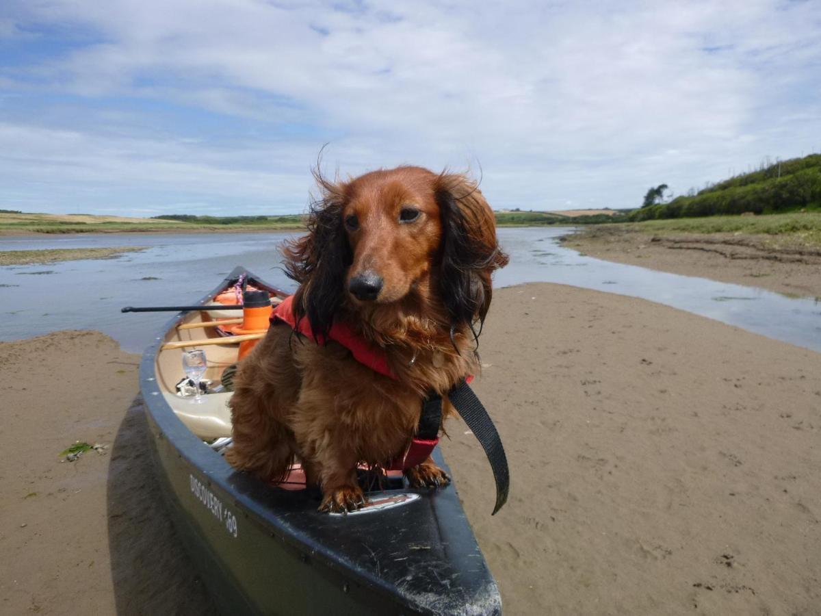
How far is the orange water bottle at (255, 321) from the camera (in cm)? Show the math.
Edges: (248, 290), (241, 360)
Actual size ≈ 16.3 cm
Size in pixels = √((248 - 241)² + (360 - 290)²) = 70 px
Focal length ≈ 570 px
Distance = focal length × actual size / size in pixels = 570 × 16.3 / 70 = 132.7 cm
